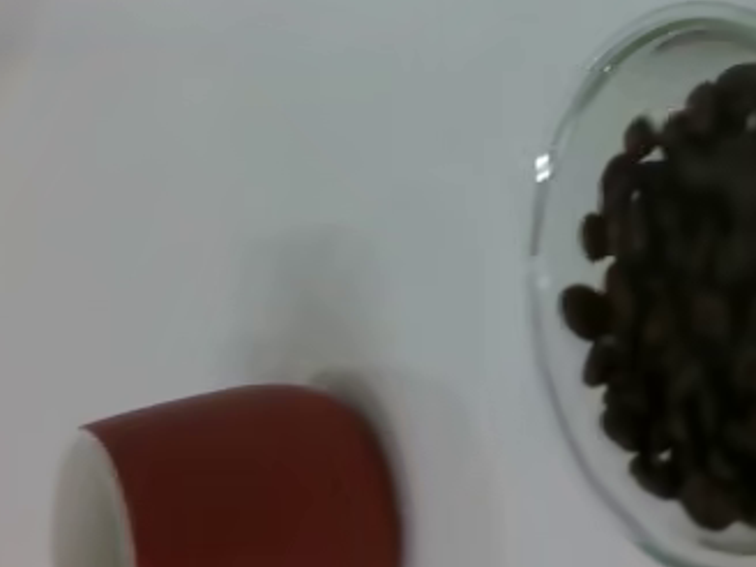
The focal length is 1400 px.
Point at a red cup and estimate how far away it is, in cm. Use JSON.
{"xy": [227, 522], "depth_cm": 40.8}
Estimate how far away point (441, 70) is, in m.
0.410
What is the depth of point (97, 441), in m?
0.411
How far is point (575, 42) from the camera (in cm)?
35.7
